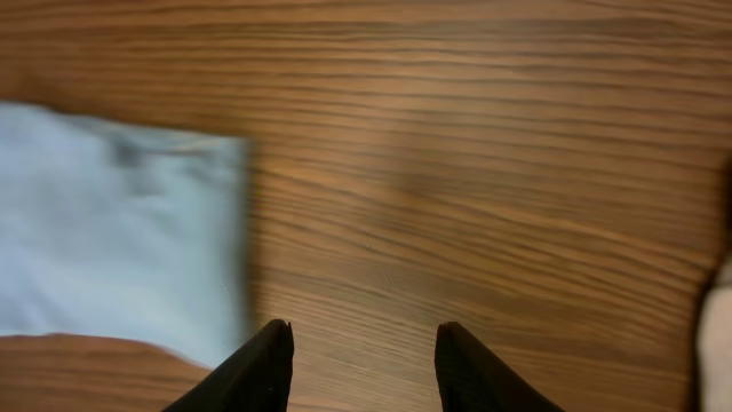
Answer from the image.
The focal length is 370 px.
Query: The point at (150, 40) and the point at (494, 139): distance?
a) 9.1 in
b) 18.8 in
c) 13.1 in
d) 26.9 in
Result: a)
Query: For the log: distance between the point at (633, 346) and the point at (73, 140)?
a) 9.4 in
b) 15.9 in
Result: b)
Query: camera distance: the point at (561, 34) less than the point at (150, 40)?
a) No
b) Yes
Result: b)
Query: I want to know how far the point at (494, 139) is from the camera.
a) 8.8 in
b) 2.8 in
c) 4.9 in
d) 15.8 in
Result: a)
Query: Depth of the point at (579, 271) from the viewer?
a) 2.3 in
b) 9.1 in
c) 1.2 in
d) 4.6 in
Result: b)
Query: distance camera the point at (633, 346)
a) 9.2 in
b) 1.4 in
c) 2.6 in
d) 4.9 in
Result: a)
